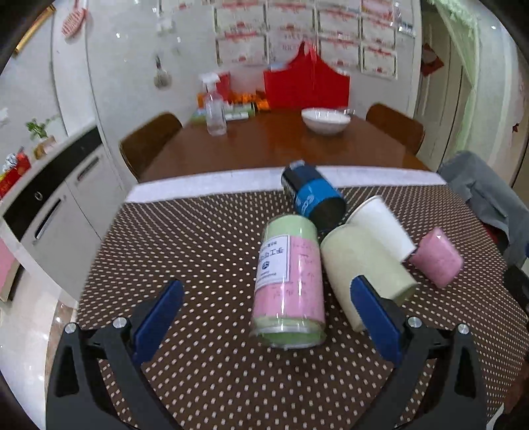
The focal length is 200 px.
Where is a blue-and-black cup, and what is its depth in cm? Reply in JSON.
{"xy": [312, 195], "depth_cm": 26.7}
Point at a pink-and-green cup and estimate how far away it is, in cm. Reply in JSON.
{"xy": [287, 280], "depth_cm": 16.7}
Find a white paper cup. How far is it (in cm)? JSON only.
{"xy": [380, 225], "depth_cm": 22.0}
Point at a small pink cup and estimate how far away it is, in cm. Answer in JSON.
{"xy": [436, 257], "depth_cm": 18.9}
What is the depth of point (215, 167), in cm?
45.1
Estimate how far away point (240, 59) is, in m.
0.802
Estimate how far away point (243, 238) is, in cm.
28.9
